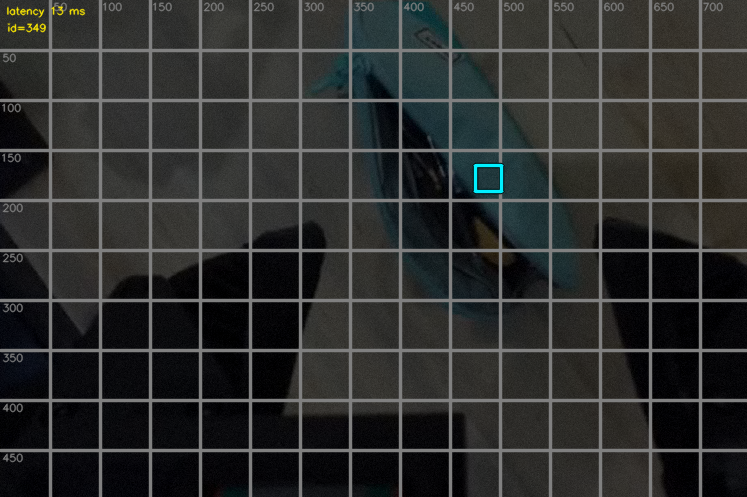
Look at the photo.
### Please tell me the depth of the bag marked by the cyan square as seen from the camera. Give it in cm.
36.8

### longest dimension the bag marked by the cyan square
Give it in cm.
23.0

